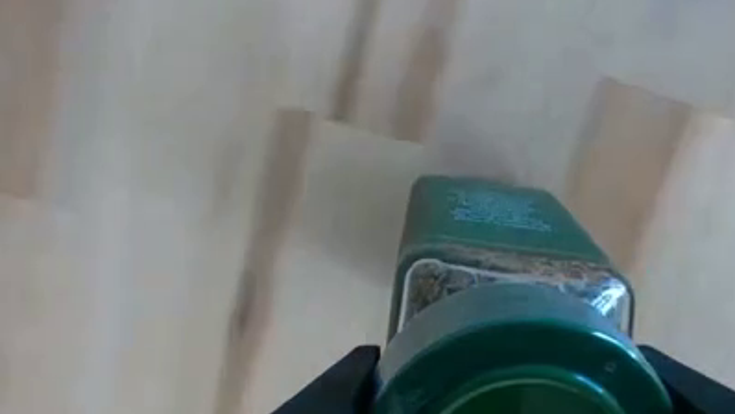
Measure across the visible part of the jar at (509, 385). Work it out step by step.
Real size: about 4.0 cm
Edges: (381, 364), (669, 412)
Apparent size = sqrt((669 - 381)^2 + (412 - 364)^2) = 292 px
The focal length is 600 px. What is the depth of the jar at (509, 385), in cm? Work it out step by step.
Depth = focal length * real size / apparent size = 600 * 4.0 / 292 = 8.2 cm
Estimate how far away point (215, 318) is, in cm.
18.8
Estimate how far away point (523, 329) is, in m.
0.08
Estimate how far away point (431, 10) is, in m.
0.17
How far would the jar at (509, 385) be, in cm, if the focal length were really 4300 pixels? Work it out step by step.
Depth = focal length * real size / apparent size = 4300 * 4.0 / 292 = 58.9 cm
